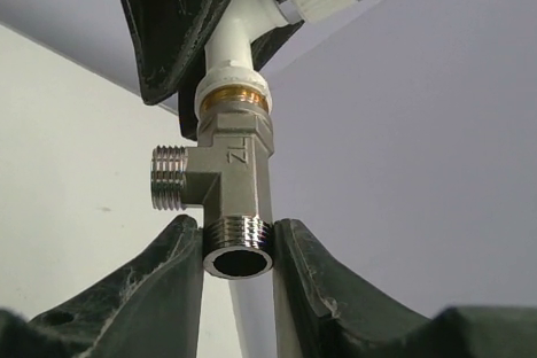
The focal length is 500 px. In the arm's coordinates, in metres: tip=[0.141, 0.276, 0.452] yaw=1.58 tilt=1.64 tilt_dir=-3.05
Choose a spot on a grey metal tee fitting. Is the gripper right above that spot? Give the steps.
Grey metal tee fitting: pixel (234, 178)
Going straight down, the gripper lands at: (238, 223)
Gap right in the picture ≈ -0.006 m
Gap up in the picture ≈ 0.012 m
Picture right, in the arm's axes = (cos(yaw), sin(yaw)) = (cos(1.58), sin(1.58)) = (-0.009, 1.000)
Picture up, in the arm's axes = (-sin(yaw), cos(yaw)) = (-1.000, -0.009)
Move = gap right × picture right + gap up × picture up = -0.006 × (-0.009, 1.000) + 0.012 × (-1.000, -0.009) = (-0.012, -0.006) m
Goal = tip + move = (0.141, 0.276) + (-0.012, -0.006) = (0.129, 0.270) m
Length of the move = √((-0.012)² + (-0.006)²) = 0.013 m
Lined up (within 0.02 m)? 0.013 < 0.02, so yes
